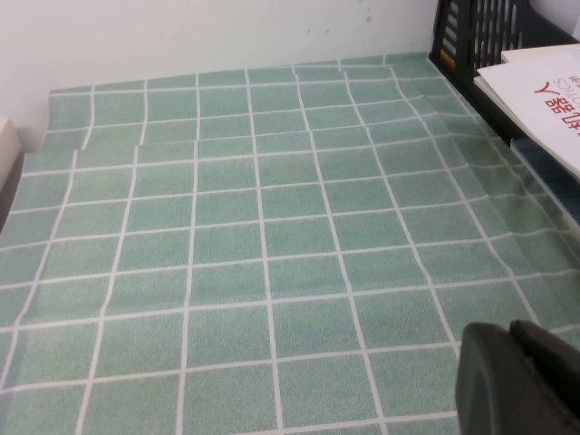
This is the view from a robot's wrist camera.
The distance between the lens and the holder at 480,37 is 513mm.
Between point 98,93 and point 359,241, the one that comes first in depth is point 359,241.
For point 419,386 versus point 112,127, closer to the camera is point 419,386.
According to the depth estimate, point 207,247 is 406mm from the camera.
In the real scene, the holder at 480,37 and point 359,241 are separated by 249mm, point to point.
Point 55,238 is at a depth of 421mm.
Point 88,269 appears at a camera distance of 393mm.
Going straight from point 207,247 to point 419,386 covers 180mm.
